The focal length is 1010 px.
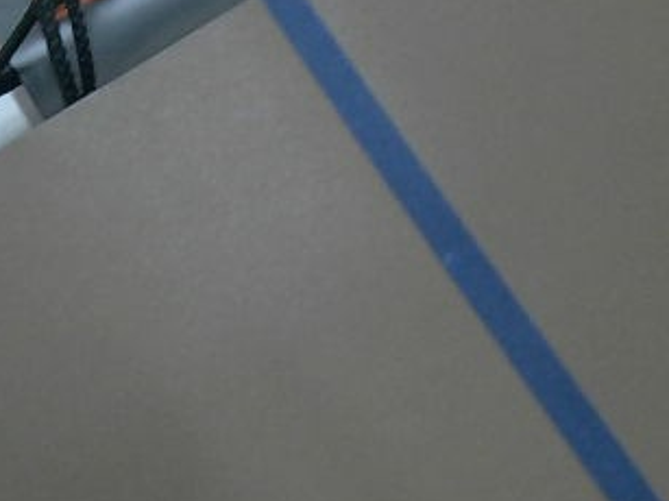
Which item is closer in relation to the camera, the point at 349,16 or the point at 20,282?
the point at 20,282

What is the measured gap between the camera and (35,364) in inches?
9.17

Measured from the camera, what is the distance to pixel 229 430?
0.231 meters

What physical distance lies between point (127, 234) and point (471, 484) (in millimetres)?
101

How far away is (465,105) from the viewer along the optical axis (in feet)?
0.844

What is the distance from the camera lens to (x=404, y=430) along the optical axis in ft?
0.763

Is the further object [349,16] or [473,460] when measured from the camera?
[349,16]

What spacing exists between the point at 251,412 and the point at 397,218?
5.9cm

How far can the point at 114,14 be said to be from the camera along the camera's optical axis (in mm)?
336

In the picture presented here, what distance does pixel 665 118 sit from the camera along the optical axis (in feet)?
0.848

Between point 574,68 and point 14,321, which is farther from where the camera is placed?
point 574,68

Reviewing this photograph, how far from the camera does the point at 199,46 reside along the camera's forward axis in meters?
0.259

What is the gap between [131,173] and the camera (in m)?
0.248

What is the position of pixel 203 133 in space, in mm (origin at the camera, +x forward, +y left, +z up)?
(252, 33, 29)

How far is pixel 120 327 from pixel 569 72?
0.129m

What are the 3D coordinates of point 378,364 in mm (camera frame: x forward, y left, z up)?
(237, -10, -27)

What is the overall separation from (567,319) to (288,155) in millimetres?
78

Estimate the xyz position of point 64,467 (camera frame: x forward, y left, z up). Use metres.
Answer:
(0.226, 0.062, -0.050)

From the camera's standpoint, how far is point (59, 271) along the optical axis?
24.0cm

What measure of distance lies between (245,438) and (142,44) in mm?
162

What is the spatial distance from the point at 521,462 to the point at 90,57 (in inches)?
7.11
